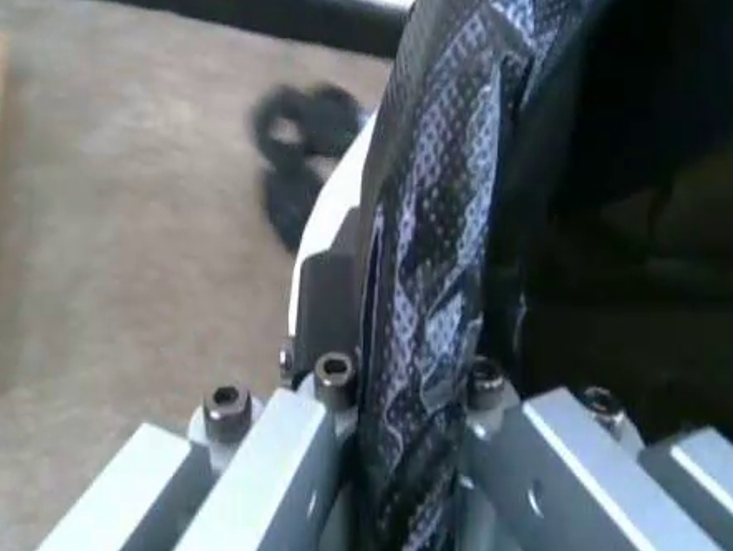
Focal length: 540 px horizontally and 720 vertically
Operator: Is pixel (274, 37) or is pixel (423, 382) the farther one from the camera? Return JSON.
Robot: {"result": "pixel (274, 37)"}
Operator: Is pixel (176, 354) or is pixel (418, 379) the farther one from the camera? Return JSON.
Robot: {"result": "pixel (176, 354)"}
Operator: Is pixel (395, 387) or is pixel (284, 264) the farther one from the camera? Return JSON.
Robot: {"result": "pixel (284, 264)"}
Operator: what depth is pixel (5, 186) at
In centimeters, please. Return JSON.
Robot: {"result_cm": 37.4}
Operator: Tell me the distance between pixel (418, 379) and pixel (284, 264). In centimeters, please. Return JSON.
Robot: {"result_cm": 36.6}
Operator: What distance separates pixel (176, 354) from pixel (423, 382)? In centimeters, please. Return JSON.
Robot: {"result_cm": 34.3}
